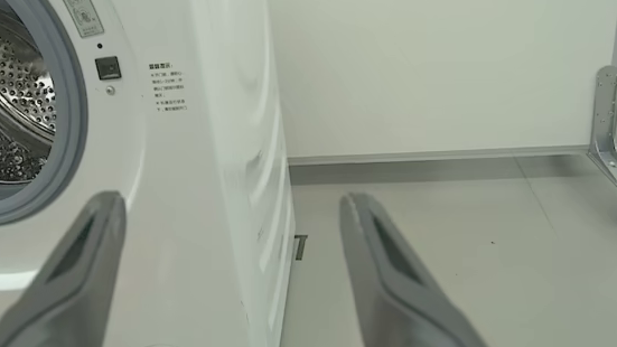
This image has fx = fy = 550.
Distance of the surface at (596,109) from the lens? 113.4 centimeters
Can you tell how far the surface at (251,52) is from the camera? 71.0 centimeters
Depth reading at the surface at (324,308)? 88.9 centimeters
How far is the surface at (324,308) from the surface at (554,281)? 35.8 centimeters
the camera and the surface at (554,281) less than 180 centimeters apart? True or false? true
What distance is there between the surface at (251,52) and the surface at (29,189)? 32.4 centimeters
